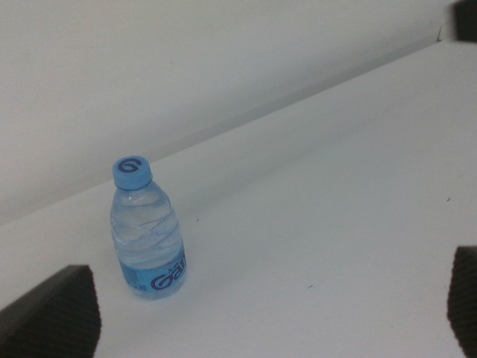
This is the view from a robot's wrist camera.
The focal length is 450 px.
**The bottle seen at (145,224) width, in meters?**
approx. 0.062 m

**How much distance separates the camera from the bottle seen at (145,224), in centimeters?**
approx. 42.0 cm

